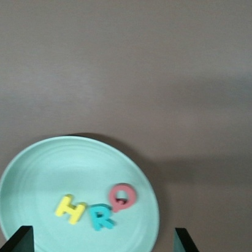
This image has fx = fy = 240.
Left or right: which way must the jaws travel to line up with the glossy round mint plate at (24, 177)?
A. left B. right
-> A
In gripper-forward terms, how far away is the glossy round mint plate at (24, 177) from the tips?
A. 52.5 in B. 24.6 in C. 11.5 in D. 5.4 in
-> D
